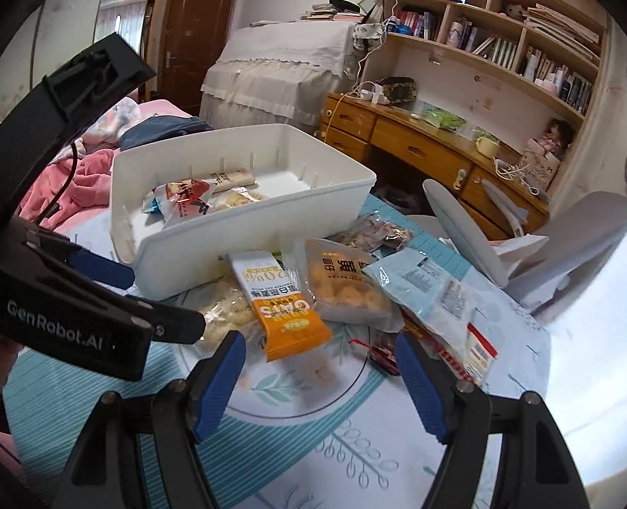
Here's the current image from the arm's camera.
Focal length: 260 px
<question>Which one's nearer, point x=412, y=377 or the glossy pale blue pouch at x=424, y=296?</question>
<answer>point x=412, y=377</answer>
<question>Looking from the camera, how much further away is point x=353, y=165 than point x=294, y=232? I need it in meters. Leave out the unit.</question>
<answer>0.06</answer>
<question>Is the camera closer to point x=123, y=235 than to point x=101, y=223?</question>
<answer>Yes</answer>
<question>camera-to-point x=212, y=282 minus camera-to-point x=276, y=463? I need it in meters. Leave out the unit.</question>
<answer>0.11</answer>
